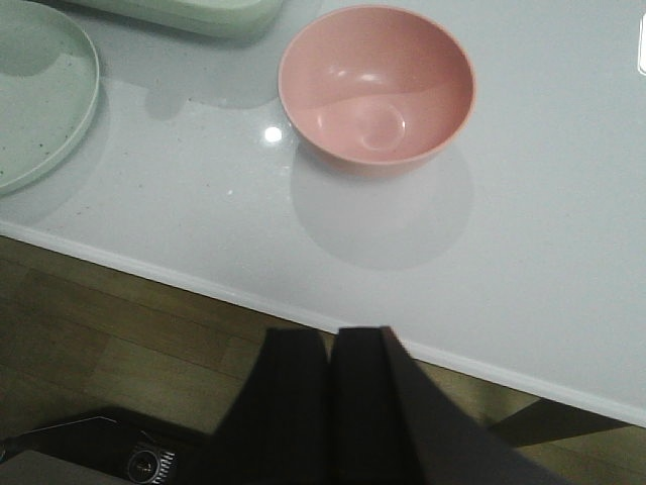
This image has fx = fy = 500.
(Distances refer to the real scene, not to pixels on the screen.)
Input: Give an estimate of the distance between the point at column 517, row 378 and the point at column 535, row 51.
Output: ~0.272 m
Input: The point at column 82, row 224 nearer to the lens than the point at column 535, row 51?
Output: yes
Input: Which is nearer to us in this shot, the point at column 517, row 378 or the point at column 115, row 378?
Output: the point at column 517, row 378
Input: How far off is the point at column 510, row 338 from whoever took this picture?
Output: ~0.325 m
